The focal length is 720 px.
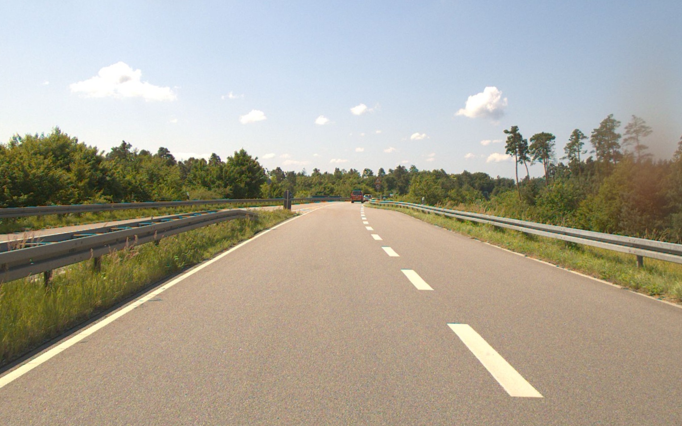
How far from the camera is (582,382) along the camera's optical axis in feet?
20.0

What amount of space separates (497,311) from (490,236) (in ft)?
47.6

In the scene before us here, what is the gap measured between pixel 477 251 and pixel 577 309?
967 cm

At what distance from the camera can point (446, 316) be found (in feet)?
29.7

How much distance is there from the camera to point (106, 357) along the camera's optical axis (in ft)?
21.6

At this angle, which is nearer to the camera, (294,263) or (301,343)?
(301,343)

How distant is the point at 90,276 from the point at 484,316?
19.0 ft

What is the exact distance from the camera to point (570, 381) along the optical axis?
240 inches

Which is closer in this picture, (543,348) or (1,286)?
(543,348)

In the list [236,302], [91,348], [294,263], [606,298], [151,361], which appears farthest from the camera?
[294,263]

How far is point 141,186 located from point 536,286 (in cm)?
4692

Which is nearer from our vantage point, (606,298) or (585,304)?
(585,304)

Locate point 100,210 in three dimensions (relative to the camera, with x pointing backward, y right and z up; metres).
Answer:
(-32.44, -10.85, 0.13)

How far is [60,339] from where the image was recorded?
7192 millimetres

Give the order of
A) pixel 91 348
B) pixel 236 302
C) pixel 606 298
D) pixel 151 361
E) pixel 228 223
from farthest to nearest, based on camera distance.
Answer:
1. pixel 228 223
2. pixel 606 298
3. pixel 236 302
4. pixel 91 348
5. pixel 151 361

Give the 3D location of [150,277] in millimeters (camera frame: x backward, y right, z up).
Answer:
(-11821, -3121, -1011)

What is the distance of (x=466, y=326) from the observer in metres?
8.32

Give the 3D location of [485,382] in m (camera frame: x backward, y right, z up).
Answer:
(-5.83, 1.16, -1.29)

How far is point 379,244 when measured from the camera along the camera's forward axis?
2114 centimetres

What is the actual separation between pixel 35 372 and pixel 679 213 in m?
54.2

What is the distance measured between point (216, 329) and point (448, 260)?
30.9 ft

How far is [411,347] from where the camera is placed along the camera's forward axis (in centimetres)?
734

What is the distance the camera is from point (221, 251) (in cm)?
1776
